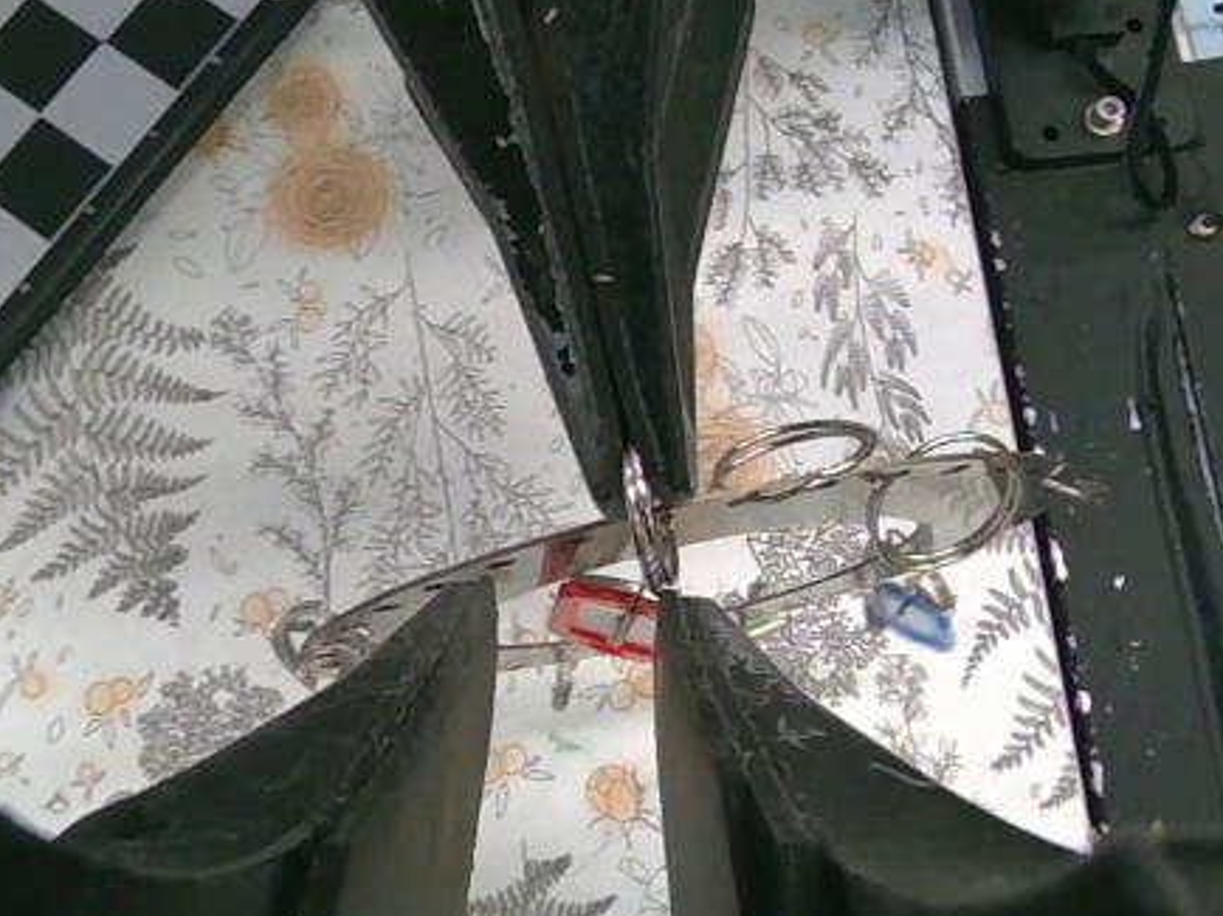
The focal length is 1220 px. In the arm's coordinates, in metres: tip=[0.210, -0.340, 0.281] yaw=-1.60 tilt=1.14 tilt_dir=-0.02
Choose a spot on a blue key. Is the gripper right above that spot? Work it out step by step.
Blue key: at (911, 610)
Spot straight below the gripper: (592, 737)
Offset right in the image ≈ 0.109 m
Offset up in the image ≈ 0.043 m
Image right, in the arm's axes = (cos(yaw), sin(yaw)) = (cos(-1.60), sin(-1.60)) = (-0.029, -1.000)
Image up, in the arm's axes = (-sin(yaw), cos(yaw)) = (1.000, -0.029)
Move = offset right × image right + offset up × image up = 0.109 × (-0.029, -1.000) + 0.043 × (1.000, -0.029) = (0.040, -0.110) m
New position = tip + move = (0.210, -0.340) + (0.040, -0.110) = (0.250, -0.450) m
Distance to move = √(0.040² + (-0.110)²) = 0.117 m
Lined up (within 0.02 m)? 0.117 ≥ 0.02, so no
